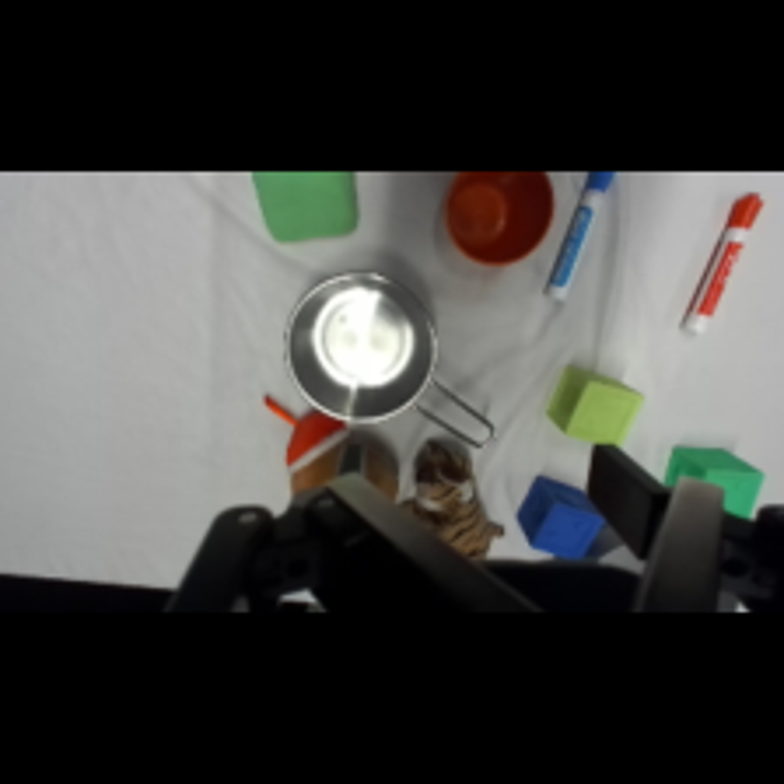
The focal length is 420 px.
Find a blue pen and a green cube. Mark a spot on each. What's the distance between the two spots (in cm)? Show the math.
Blue pen: pixel (565, 271), depth ~ 37.7 cm
Green cube: pixel (589, 407), depth ~ 38.0 cm
Difference in the image plane ~ 12.4 cm
Depth difference = 38.0 - 37.7 = 0.3 cm
Distance = sqrt(difference in the image plane**2 + depth difference**2) = sqrt(12.4**2 + 0.3**2) = 12.4 cm
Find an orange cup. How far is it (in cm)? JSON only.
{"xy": [495, 218], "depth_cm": 37.7}
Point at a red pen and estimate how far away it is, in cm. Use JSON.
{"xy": [729, 246], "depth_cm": 36.9}
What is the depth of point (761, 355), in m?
0.414
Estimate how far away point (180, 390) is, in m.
0.422
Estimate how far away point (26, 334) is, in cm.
40.6
